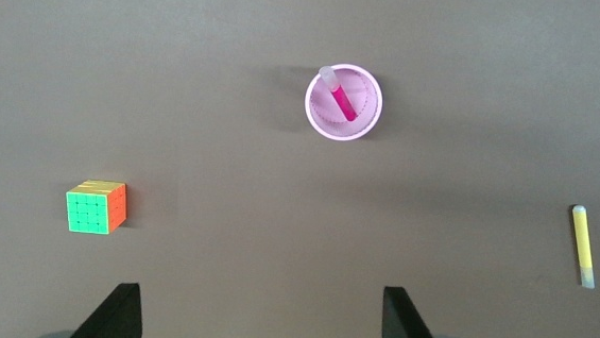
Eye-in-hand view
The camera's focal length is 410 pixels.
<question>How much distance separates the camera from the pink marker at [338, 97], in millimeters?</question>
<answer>502 millimeters</answer>
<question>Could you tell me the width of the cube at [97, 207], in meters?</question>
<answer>0.081 meters</answer>
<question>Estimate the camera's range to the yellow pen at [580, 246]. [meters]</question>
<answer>0.596 meters</answer>
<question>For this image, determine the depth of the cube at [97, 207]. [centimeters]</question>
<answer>57.0 centimeters</answer>
